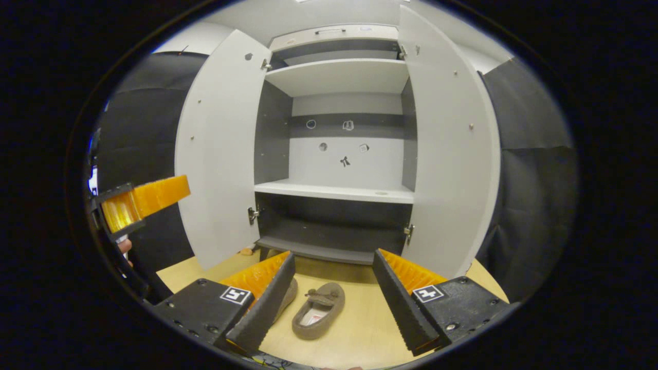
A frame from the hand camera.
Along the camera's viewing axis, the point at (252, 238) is 45.6 cm out.
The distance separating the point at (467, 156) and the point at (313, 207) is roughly 61.7 cm.
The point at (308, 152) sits 70.6 cm from the camera.
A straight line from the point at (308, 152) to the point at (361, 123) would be 27.2 cm long.
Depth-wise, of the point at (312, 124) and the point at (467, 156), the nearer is the point at (467, 156).
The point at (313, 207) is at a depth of 69.9 cm.
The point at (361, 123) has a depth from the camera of 62.5 cm.
